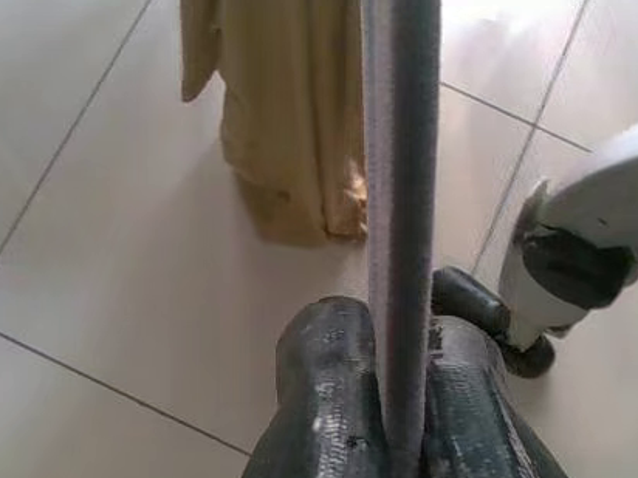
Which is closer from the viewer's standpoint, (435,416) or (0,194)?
(435,416)

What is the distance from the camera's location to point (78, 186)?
0.834m

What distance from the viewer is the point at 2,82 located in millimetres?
855

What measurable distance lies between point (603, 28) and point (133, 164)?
709 mm

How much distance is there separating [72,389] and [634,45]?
924 mm

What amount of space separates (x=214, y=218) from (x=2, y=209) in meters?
0.276

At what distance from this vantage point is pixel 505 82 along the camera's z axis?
91.0 cm

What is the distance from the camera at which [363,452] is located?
0.199ft

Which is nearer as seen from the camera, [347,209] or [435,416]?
[435,416]

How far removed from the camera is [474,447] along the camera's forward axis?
6.2 centimetres

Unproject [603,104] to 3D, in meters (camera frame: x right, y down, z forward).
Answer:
(0.410, -0.194, 0.905)

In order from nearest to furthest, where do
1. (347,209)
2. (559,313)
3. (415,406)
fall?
1. (415,406)
2. (559,313)
3. (347,209)

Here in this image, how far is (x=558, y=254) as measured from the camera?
45.8 cm

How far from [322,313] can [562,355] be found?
2.622 ft

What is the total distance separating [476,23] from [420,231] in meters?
0.953

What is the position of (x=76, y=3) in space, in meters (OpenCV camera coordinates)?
(-0.338, -0.326, 0.883)

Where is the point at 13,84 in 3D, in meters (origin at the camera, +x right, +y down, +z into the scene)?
(-0.415, -0.209, 0.854)

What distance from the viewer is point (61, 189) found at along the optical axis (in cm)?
83.1

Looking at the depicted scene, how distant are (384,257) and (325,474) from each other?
0.071 ft

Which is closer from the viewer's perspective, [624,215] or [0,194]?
[624,215]

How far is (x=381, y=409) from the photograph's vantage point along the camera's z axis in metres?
0.066

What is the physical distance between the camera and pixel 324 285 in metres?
0.819

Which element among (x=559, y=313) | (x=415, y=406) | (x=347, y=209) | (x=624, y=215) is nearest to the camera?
(x=415, y=406)
